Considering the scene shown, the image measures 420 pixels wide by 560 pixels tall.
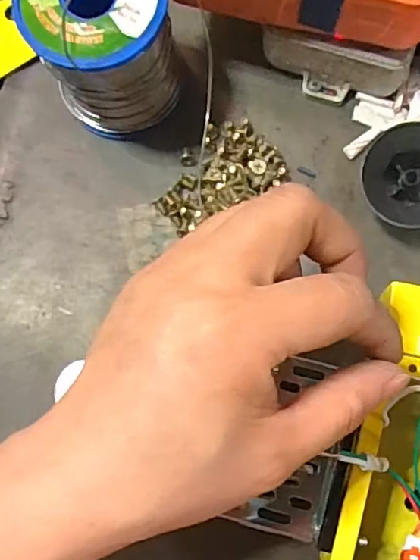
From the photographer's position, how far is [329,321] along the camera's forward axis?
5.82 inches

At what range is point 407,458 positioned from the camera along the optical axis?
24.5 centimetres

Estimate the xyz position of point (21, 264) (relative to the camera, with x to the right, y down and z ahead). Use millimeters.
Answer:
(-95, -7, 282)

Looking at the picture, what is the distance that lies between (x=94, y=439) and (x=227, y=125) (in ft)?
0.639

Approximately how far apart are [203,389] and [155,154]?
188mm

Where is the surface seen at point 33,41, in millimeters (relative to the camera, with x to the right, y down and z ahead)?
(-74, -100, 243)

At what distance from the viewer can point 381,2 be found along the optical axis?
0.779 ft

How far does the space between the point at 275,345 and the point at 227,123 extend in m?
0.178

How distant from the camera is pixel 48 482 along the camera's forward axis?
14.7cm

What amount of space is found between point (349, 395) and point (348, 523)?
7.8cm

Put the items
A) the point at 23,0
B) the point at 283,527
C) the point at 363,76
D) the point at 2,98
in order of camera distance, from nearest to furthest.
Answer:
the point at 283,527 < the point at 23,0 < the point at 363,76 < the point at 2,98

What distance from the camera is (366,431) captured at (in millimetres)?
212

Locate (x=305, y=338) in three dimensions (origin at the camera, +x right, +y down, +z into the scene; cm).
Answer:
(2.6, 1.6, 14.5)

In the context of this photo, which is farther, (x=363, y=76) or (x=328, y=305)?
(x=363, y=76)

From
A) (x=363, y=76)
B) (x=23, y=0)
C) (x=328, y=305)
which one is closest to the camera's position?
(x=328, y=305)

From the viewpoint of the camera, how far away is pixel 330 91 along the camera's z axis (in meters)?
0.293

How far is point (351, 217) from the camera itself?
279mm

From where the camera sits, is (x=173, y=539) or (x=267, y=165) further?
(x=267, y=165)

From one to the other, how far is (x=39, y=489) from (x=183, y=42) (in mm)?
250

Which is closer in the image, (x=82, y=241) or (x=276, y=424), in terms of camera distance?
(x=276, y=424)

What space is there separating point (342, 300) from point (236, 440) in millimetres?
49

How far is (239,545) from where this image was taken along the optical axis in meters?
0.243

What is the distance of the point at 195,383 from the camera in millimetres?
137
